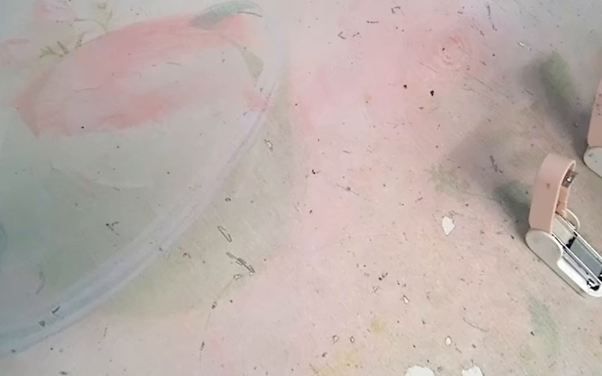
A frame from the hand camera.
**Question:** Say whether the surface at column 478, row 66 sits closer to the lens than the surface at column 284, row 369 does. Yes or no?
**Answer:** no

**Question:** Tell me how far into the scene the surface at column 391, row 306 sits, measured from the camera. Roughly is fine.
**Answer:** 33 cm

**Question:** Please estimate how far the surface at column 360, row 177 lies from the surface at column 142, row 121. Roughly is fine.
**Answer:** 15 cm

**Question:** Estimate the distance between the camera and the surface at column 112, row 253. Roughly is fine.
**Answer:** 31 cm

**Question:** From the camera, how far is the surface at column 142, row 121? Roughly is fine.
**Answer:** 34 cm

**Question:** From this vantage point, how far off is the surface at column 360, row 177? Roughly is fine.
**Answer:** 35 cm

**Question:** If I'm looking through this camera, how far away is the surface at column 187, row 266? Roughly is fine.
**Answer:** 32 cm

